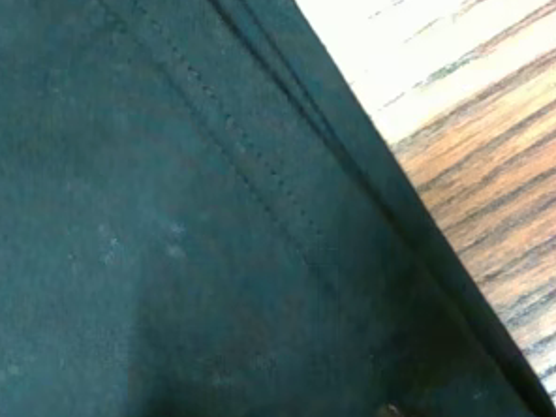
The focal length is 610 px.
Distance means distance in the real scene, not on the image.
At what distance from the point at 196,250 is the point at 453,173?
5.7 centimetres

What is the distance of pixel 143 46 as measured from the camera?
136mm

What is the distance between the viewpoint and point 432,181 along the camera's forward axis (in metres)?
0.131

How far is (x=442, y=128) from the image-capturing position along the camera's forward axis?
130 millimetres

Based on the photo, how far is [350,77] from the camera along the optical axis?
131 millimetres

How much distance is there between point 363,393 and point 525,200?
0.053 m

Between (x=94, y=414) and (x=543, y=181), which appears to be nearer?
(x=543, y=181)

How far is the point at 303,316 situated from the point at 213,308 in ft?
0.068

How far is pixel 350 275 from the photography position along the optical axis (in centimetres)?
13.6

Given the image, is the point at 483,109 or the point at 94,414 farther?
the point at 94,414

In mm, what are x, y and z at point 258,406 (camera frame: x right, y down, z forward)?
(-5, 46, 143)

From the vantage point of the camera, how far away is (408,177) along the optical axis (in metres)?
0.132

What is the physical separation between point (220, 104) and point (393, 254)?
4.9 centimetres

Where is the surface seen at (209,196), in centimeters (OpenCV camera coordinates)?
(-1.6, -0.3, 13.8)

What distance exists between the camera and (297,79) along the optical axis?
133mm

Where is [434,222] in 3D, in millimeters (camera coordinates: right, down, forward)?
(32, 3, 133)

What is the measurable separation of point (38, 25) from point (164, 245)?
6.1cm

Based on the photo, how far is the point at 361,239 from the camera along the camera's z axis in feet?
0.442

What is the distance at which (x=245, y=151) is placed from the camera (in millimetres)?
136

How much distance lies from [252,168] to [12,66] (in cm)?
6.5
